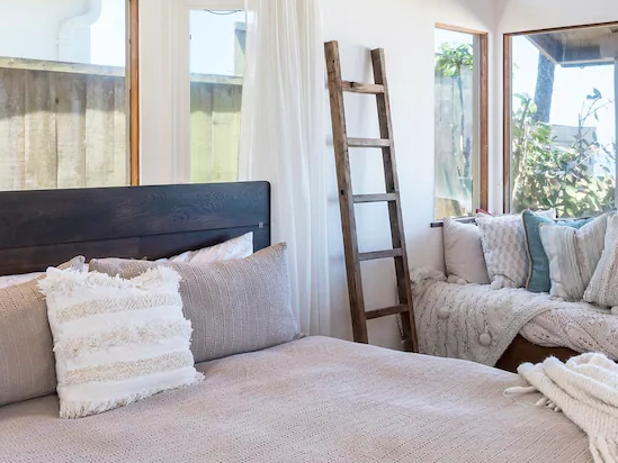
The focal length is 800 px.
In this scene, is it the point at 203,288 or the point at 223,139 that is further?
the point at 223,139

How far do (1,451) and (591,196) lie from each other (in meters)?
3.48

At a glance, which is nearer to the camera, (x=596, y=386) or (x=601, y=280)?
(x=596, y=386)

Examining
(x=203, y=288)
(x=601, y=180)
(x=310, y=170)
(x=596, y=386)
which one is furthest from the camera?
(x=601, y=180)

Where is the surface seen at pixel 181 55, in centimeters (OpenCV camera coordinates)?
(-53, -77, 345)

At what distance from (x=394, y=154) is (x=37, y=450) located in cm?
249

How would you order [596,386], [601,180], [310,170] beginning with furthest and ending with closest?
[601,180], [310,170], [596,386]

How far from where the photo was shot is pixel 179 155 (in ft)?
11.3

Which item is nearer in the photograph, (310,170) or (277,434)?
(277,434)

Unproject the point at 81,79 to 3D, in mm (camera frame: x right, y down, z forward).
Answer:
(-877, -609, 3202)

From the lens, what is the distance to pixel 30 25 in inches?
121

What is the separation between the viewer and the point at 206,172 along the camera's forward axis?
3.55m

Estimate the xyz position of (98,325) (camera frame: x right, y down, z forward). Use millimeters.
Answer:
(-572, 250, 2335)

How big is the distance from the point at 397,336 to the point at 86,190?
1.92m

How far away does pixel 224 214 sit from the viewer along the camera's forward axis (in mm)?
3285

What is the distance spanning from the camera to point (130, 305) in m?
2.40

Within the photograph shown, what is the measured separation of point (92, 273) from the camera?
8.16 feet

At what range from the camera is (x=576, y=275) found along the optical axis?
12.3ft

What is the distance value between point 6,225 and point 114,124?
0.76m

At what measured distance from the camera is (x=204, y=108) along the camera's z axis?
3520mm

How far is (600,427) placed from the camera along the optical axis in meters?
1.84

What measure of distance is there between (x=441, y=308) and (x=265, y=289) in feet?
4.67

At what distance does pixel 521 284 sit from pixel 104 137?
214 cm
